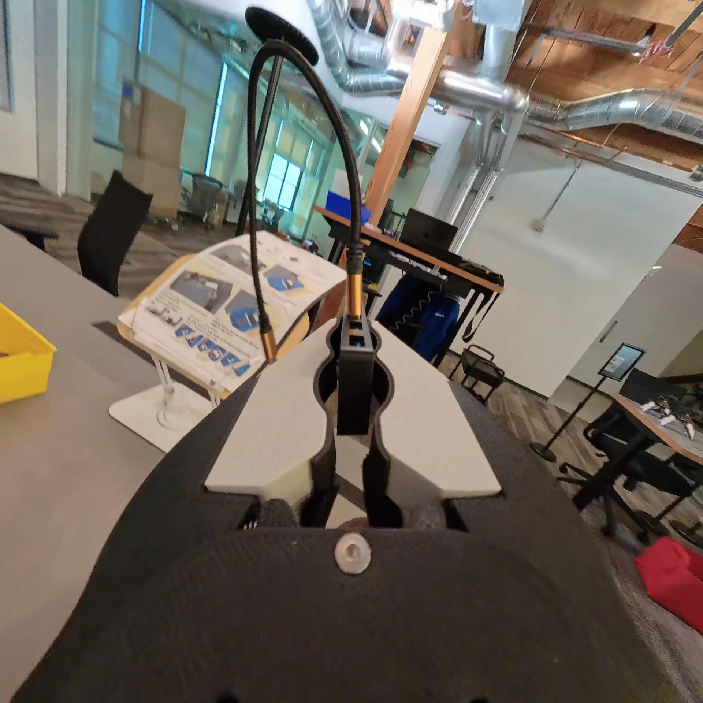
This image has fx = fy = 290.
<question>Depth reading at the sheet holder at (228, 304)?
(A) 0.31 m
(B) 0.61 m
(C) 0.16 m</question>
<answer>(B) 0.61 m</answer>
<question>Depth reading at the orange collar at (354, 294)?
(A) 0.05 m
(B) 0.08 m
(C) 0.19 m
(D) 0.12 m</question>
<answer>(D) 0.12 m</answer>
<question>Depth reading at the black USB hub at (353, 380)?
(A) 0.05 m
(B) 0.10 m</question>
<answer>(B) 0.10 m</answer>
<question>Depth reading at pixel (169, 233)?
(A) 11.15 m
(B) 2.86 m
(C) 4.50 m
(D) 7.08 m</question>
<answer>(C) 4.50 m</answer>
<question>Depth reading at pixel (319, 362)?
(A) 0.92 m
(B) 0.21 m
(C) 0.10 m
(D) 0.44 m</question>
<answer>(C) 0.10 m</answer>
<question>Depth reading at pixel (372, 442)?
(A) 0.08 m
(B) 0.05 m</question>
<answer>(A) 0.08 m</answer>
